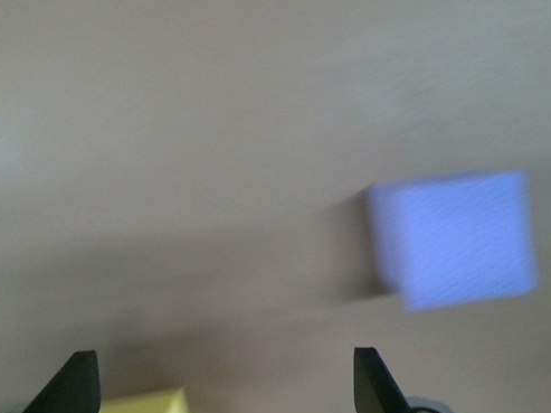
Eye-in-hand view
1. Check the wrist cam and decide if the hand goes up or down to aim at the purple block seen at (454, 240).
up
2. How far ahead of the fingertips is the purple block seen at (454, 240), measured along the gripper's pointing direction? (Unit: centimetres) Digits only.
4.5
3. In order to align with the purple block seen at (454, 240), should the arm translate left or right?
right
